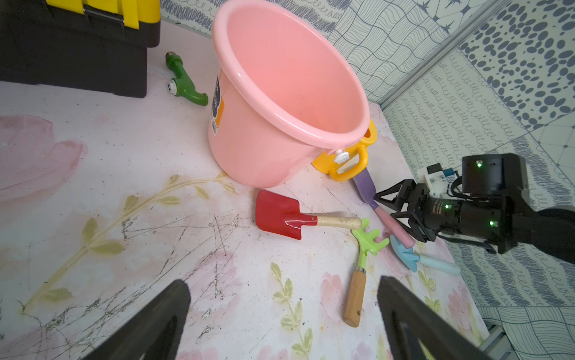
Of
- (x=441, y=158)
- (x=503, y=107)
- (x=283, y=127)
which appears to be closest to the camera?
(x=283, y=127)

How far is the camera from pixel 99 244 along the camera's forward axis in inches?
8.74

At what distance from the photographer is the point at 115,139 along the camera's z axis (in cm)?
27.7

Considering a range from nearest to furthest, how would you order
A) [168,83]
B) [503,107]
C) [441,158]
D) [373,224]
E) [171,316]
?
[171,316] → [168,83] → [373,224] → [503,107] → [441,158]

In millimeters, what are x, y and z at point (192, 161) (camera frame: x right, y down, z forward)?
(-144, -20, 316)

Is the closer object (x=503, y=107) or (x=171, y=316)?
(x=171, y=316)

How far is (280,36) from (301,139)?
202 millimetres

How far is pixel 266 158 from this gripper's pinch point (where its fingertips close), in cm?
17.1

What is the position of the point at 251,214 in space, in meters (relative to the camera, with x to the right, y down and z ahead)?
(-0.052, 0.059, 0.327)

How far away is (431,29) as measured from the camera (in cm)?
61.0

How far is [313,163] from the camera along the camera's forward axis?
1.454 feet

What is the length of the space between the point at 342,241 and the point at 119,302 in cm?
34.1

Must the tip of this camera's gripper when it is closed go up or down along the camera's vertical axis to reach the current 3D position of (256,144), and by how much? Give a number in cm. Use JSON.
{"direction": "up", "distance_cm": 8.3}

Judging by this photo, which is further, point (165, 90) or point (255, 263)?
point (165, 90)

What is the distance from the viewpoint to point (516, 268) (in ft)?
1.669

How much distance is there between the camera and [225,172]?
337 mm

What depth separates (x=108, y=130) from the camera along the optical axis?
27.7 centimetres

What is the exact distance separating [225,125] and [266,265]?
0.645 ft

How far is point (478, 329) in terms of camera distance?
1.554ft

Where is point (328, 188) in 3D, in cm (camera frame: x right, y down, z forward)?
(9.7, 2.6, 44.2)

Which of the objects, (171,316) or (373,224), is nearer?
(171,316)

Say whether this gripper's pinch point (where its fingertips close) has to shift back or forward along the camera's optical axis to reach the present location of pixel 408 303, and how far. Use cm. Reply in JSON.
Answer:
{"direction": "back", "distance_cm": 1.9}

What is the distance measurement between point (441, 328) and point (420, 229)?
15.68 inches

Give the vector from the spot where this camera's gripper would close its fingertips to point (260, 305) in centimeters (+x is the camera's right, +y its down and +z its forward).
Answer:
(-3.1, 11.5, 17.8)

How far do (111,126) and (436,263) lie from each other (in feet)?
2.311

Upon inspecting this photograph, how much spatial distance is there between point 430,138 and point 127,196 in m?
0.846

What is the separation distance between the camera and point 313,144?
0.199 meters
